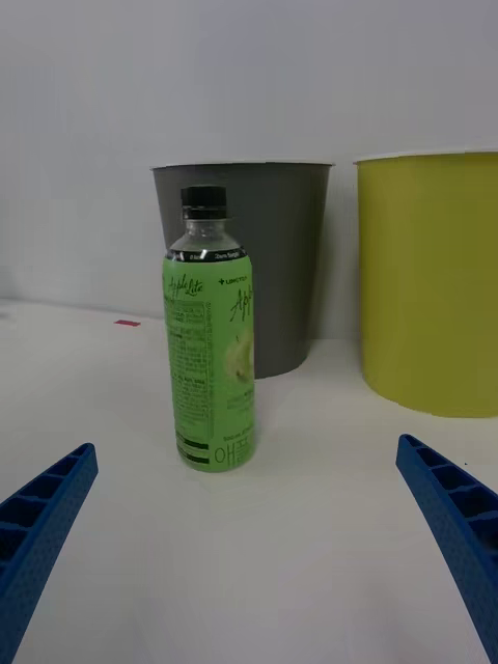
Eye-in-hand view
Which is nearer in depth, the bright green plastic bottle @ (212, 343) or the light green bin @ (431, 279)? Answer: The bright green plastic bottle.
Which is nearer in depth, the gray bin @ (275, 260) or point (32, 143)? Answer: The gray bin @ (275, 260).
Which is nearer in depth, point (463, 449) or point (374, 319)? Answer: Point (463, 449).
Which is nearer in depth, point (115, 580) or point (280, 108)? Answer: Point (115, 580).
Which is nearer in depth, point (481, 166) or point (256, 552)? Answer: Point (256, 552).
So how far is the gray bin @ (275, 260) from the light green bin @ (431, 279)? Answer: ~5.8 inches.
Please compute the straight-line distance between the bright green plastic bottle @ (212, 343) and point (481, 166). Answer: ~9.0 inches.
